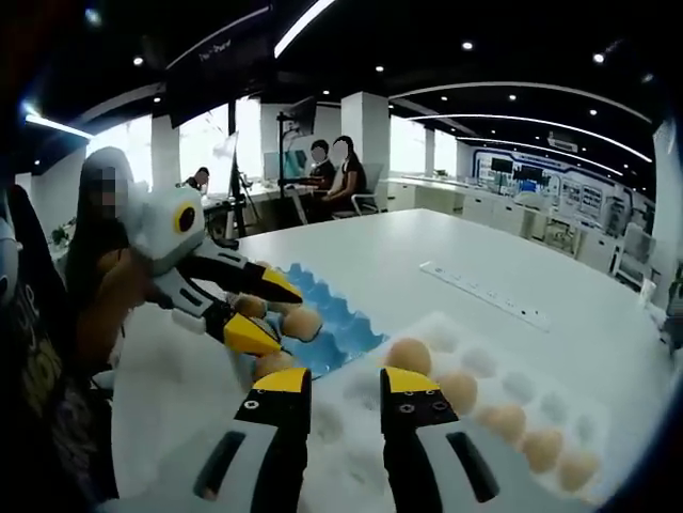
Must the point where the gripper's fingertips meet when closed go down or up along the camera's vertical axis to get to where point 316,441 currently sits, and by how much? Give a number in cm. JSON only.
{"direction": "down", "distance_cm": 7.0}

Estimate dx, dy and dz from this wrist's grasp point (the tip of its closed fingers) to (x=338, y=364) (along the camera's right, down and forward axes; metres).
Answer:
(-0.017, 0.038, 0.067)

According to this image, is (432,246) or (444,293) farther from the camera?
(432,246)

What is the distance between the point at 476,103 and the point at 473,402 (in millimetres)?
5405

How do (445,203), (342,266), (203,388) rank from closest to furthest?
(203,388) < (342,266) < (445,203)

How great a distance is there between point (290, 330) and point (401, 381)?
0.147 meters

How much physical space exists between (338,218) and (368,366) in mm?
2021

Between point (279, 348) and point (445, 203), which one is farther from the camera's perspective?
point (445, 203)

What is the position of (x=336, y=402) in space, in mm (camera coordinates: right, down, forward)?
(-6, 109, 154)

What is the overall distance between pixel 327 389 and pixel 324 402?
0.042ft

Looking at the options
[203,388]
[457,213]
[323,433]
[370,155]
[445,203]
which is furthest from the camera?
[370,155]

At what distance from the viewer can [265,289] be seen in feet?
0.697

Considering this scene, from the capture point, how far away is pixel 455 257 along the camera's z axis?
503mm

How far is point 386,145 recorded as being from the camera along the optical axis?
13.443 ft

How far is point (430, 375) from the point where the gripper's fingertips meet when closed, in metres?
0.086

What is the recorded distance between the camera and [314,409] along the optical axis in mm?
147

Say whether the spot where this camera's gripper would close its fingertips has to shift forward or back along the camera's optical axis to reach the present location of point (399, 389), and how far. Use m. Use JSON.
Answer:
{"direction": "back", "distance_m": 0.035}

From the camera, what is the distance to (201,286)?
37.5 centimetres

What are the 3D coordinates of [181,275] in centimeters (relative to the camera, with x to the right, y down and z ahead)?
(-14.9, 1.0, 16.7)

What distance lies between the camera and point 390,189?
3.696m

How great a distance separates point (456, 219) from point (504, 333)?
2.503 feet

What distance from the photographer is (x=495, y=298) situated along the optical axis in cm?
33.1

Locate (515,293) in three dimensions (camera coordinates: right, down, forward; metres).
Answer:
(0.331, 0.057, 0.342)

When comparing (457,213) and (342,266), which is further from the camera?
(457,213)

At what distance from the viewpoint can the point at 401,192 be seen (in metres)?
3.147

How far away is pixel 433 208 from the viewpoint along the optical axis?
10.349 feet

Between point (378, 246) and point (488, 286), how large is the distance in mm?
289
